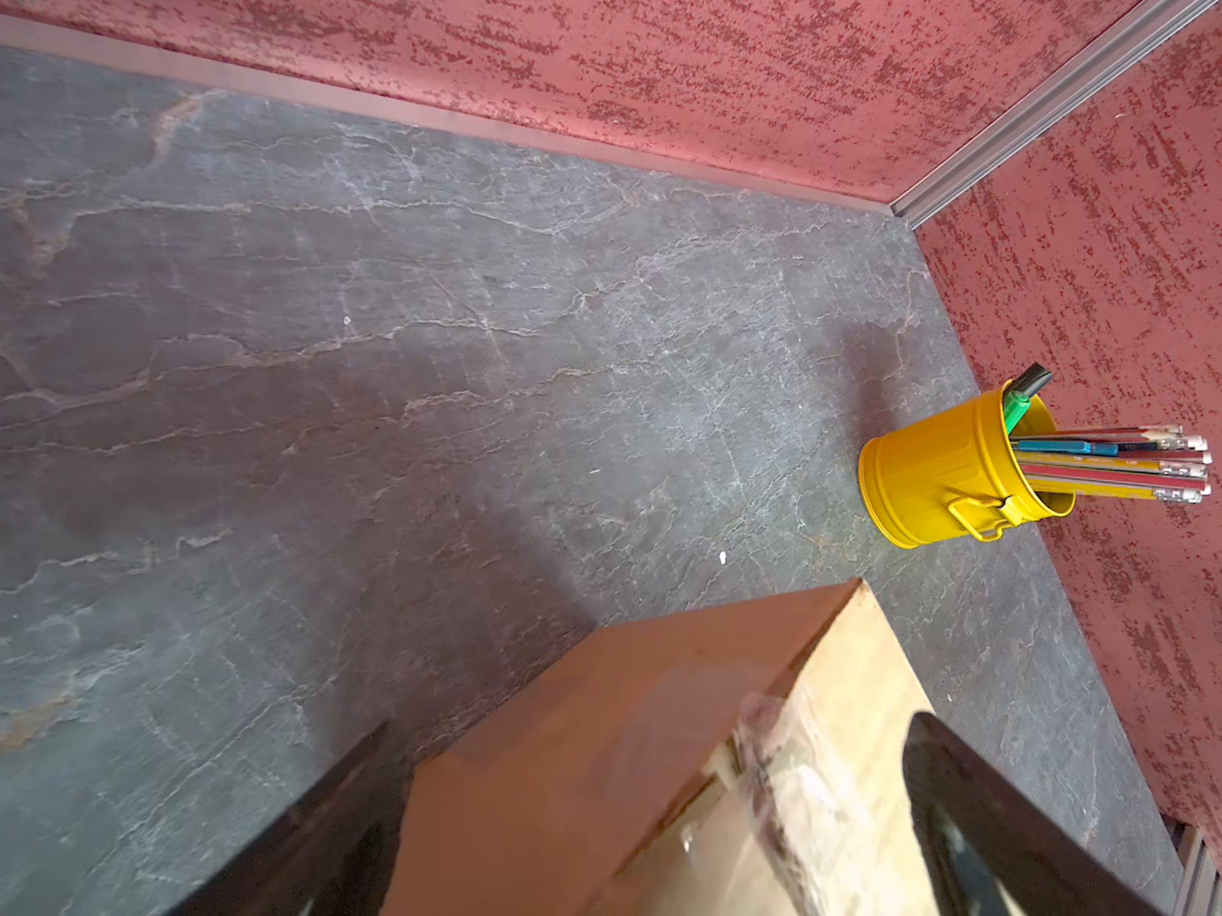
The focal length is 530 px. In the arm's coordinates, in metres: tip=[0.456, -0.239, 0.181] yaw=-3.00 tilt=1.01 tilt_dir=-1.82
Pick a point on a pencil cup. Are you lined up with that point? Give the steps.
Pencil cup: pixel (945, 484)
Where the gripper would land if lowered vertically: (447, 728)
Error right in the image ≈ 0.305 m
Error up in the image ≈ 0.139 m
Image right, in the arm's axes = (cos(yaw), sin(yaw)) = (cos(-3.00), sin(-3.00)) = (-0.990, -0.141)
Image up, in the arm's axes = (-sin(yaw), cos(yaw)) = (0.141, -0.990)
Move = error right × image right + error up × image up = 0.305 × (-0.990, -0.141) + 0.139 × (0.141, -0.990) = (-0.282, -0.181) m
New position = tip + move = (0.456, -0.239) + (-0.282, -0.181) = (0.174, -0.420) m
Distance to move = √((-0.282)² + (-0.181)²) = 0.335 m
Lined up (within 0.02 m)? 0.335 ≥ 0.02, so no
